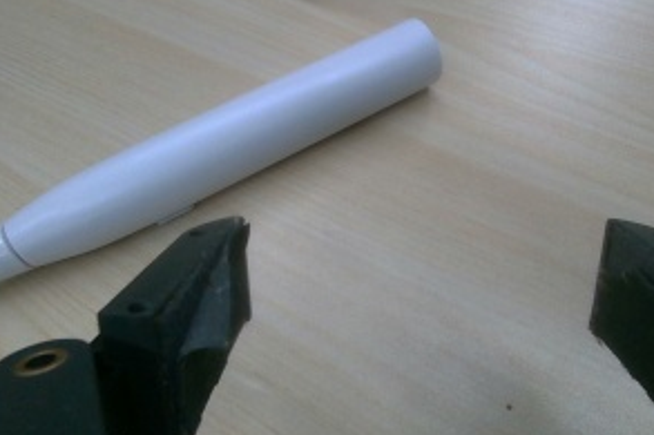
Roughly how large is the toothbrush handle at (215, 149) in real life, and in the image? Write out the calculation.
Physical span ≈ 15.2 cm
Edges: (16, 249), (433, 41)
Span in the image = √((433 - 16)² + (249 - 41)²) = 466 px
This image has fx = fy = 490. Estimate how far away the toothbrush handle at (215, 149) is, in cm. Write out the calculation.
Depth = focal length · physical span / span in the image = 490 · 15.2 / 466 = 16.0 cm
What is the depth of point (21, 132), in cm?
18.6
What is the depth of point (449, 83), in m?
0.20
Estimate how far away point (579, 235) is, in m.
0.16
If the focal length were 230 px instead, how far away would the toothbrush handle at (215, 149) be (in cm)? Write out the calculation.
Depth = focal length · physical span / span in the image = 230 · 15.2 / 466 = 7.5 cm
